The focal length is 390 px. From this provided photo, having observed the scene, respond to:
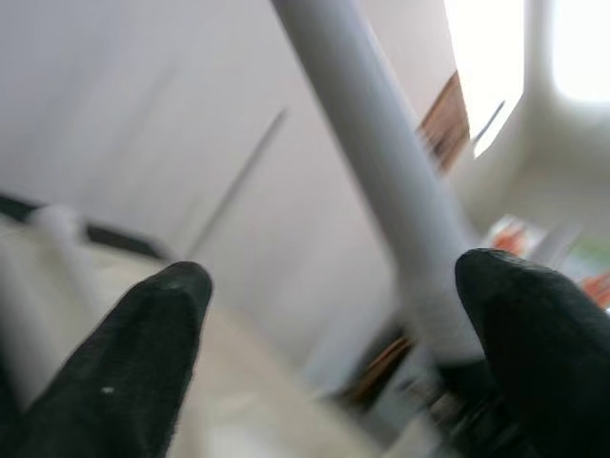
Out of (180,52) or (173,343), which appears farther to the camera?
(180,52)

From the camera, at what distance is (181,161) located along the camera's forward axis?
0.838m

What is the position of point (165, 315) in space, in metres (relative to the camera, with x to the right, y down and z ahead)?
(-0.027, 0.016, 0.073)

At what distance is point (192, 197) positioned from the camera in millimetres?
886

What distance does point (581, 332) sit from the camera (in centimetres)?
6.3

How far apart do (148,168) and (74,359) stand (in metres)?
0.815

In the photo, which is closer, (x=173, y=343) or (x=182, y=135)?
(x=173, y=343)

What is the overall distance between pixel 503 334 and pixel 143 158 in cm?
83.5

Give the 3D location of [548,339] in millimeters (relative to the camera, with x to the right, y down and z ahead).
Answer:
(41, 19, 66)

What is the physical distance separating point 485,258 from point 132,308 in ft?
0.250

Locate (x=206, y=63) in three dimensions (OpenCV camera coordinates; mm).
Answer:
(-209, -338, 794)

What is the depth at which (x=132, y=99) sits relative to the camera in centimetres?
76.9

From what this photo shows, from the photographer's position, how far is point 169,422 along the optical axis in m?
0.069

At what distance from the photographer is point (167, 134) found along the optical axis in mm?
806

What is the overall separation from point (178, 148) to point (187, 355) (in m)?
0.814

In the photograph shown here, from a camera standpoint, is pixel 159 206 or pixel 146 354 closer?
pixel 146 354

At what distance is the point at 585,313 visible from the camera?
0.211 feet

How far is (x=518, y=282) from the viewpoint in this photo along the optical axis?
75 mm

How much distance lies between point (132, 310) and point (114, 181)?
2.672 ft

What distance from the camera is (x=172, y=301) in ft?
0.251

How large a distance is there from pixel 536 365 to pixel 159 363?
66mm
